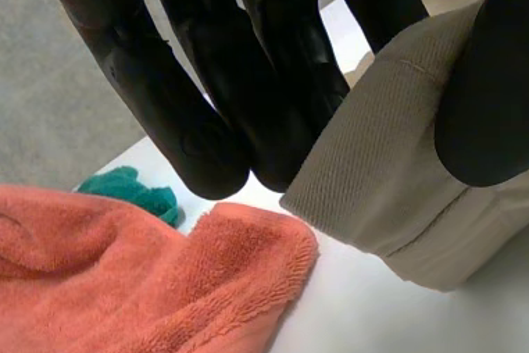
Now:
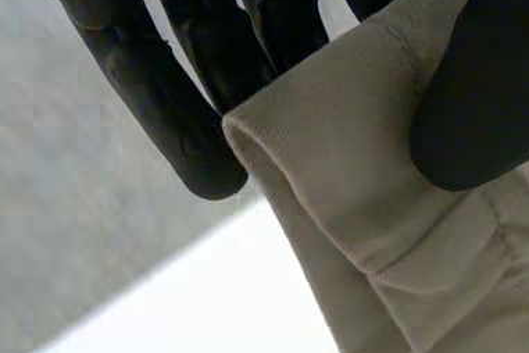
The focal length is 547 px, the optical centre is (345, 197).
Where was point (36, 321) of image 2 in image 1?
[107, 132]
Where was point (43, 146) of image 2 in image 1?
out of view
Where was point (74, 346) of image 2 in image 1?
[144, 152]
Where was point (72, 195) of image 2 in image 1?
hidden
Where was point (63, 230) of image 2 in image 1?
hidden
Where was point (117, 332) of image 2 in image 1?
hidden
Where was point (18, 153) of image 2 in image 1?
out of view
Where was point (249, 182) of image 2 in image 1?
out of view
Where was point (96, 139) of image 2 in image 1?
out of view
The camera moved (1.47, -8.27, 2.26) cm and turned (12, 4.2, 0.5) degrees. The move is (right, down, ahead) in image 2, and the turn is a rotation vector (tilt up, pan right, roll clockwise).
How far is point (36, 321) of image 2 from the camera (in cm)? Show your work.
In image 1: (107, 132)
Lens distortion: small
Without the rotation = (107, 132) rotated by (-12, -4.2, -0.5) degrees = (58, 249)
Parallax in y = 249 - 321 = -72 px
Pixels from centre = 249 - 197 = 52 px
Depth = (focal length · move down - pixels from centre · move ahead) / parallax = (547 · (-8.27) - 52 · 2.26) / (-72) = (-4523.69 - 117.52) / (-72) = -4641.21 / (-72) = 64.5 cm
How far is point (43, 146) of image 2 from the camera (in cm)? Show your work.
In image 1: out of view, so can't triangulate
Estimated depth ≈ 60.1 cm
